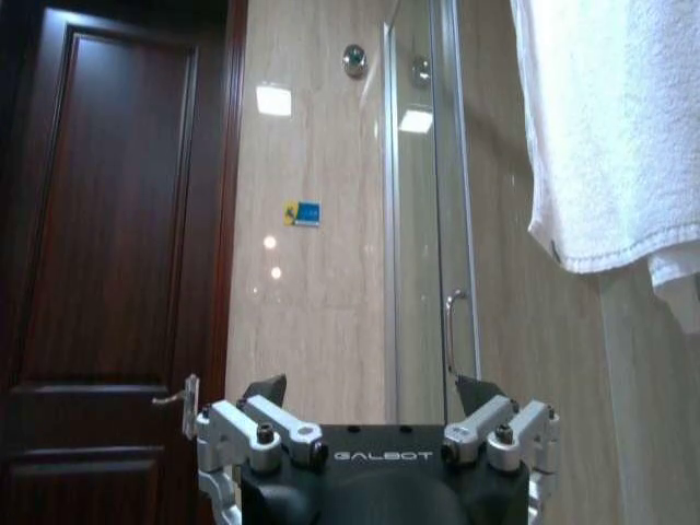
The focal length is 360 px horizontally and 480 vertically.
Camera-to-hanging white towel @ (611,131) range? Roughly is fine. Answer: 51 cm
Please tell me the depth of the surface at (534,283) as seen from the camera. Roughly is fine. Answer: 131 cm
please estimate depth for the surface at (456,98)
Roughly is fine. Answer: 86 cm
